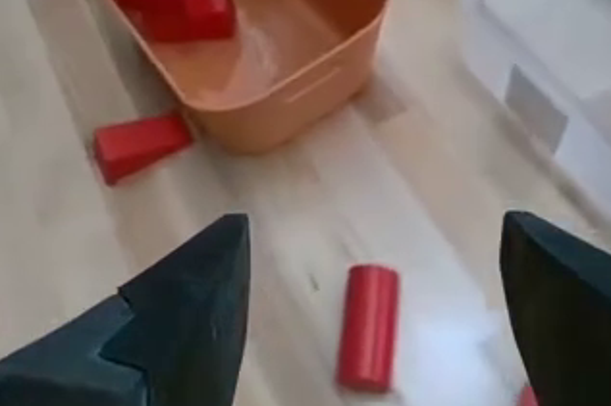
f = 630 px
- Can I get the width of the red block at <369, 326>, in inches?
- 1.2 inches.
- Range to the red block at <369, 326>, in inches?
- 12.8 inches.
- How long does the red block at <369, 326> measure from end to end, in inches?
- 2.5 inches.
